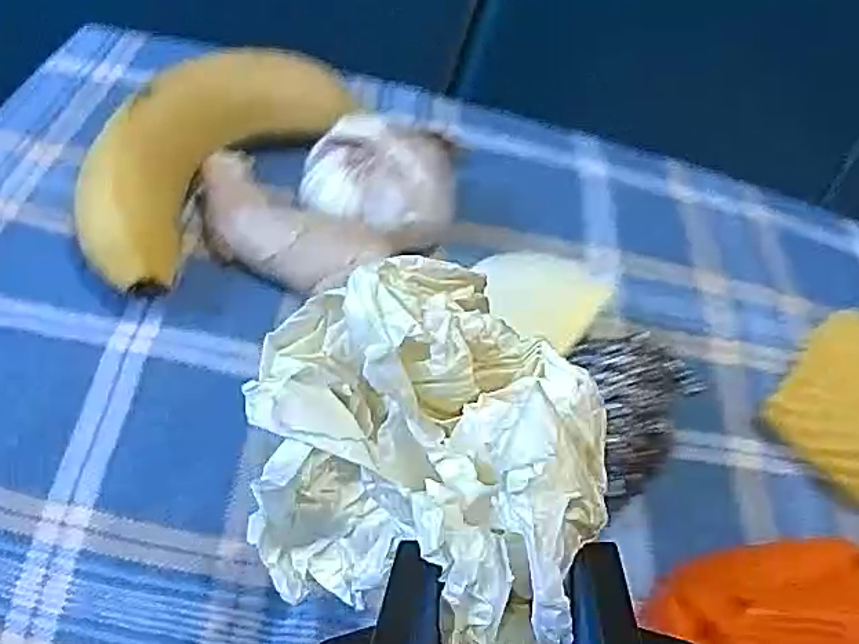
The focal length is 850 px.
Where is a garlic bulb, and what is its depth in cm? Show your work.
Location: (377, 173)
Endpoints: (315, 145), (452, 207)
Span in pixels = √((452 - 315)² + (207 - 145)²) = 150 px
Real span ≈ 5.3 cm
Depth = focal length × real span / span in pixels = 850 × 5.3 / 150 = 30.0 cm
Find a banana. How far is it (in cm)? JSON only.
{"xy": [207, 104], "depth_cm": 28.1}
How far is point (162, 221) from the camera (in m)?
0.246
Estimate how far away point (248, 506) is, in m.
0.211
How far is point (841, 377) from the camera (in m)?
0.302
